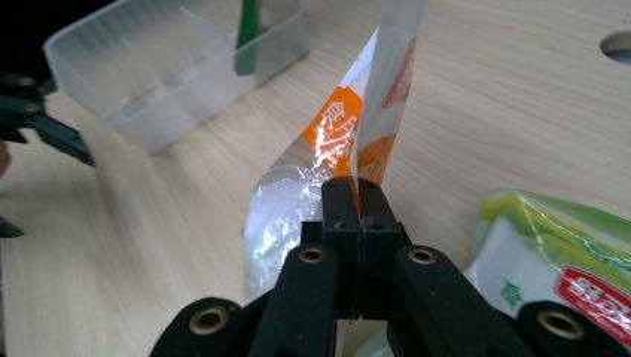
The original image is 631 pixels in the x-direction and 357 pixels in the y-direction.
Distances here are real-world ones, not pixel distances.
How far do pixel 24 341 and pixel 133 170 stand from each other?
156 mm

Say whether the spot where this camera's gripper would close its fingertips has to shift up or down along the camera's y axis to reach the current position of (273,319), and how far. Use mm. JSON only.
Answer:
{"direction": "down", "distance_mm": 16}

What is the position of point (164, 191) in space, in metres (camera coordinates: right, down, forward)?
(-0.136, 0.012, 0.292)

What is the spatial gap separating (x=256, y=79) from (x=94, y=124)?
0.703 ft

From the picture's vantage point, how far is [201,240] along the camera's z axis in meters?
0.250

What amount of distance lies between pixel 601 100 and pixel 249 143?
28.3 centimetres

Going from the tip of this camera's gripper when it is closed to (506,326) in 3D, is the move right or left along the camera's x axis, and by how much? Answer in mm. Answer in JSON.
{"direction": "right", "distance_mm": 21}

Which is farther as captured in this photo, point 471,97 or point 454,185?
point 471,97

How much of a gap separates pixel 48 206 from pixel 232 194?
0.663 ft

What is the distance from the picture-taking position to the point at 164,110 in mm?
296

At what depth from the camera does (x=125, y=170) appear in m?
0.324

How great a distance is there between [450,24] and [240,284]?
329 millimetres

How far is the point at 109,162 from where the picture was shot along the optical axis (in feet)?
1.104

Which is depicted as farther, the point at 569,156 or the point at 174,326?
the point at 569,156

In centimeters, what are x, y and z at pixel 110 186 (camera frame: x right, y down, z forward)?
(-19.9, 0.8, 31.4)

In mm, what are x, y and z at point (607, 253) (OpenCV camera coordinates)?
(132, 34, 145)

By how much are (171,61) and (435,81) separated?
0.313 meters

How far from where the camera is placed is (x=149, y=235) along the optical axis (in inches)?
10.45

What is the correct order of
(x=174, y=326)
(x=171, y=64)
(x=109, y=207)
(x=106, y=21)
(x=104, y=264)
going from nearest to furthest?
(x=174, y=326)
(x=104, y=264)
(x=109, y=207)
(x=106, y=21)
(x=171, y=64)

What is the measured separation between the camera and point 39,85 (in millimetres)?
226

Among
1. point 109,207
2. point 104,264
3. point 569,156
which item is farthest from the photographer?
point 109,207

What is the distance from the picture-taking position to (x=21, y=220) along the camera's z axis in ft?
1.031

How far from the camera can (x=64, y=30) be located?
0.330 meters

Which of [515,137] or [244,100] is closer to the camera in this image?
[515,137]

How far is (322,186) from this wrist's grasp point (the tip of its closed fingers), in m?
0.010

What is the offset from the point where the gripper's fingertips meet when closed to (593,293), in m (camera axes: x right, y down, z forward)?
(0.112, 0.044, 0.028)

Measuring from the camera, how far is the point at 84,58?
34.5 cm
